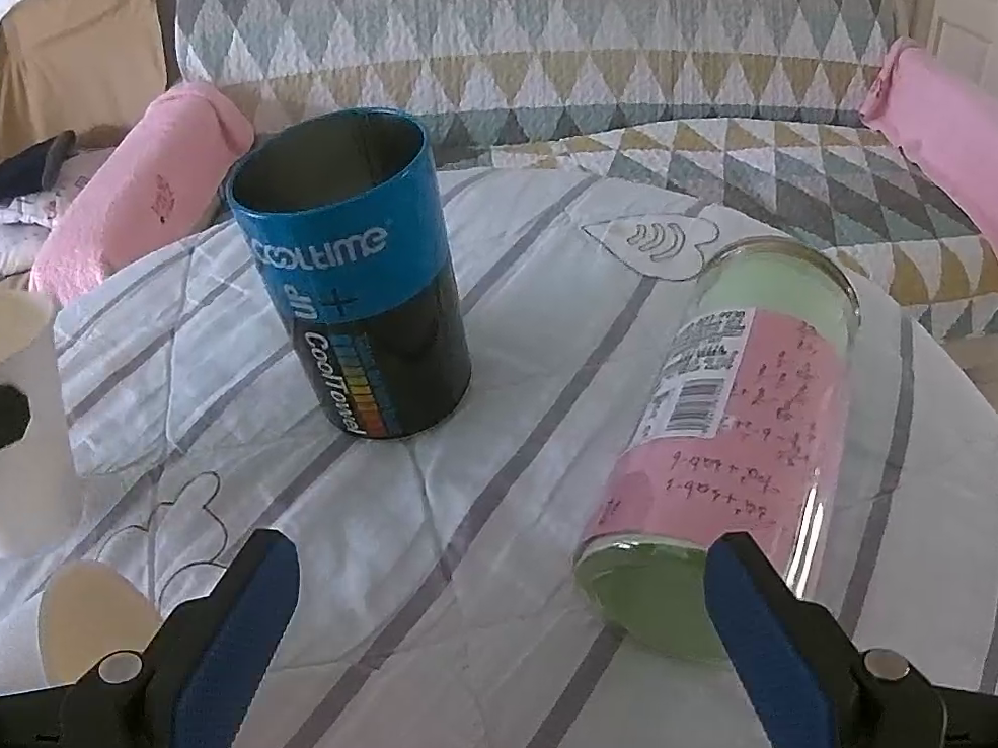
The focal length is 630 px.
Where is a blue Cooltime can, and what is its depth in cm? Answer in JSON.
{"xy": [354, 283], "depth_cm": 17.9}
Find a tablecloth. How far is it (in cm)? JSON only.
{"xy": [511, 496], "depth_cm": 21.5}
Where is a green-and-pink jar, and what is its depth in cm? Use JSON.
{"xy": [734, 445], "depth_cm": 14.7}
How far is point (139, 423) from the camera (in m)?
0.249
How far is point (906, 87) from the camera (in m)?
1.047
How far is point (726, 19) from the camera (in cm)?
106.4
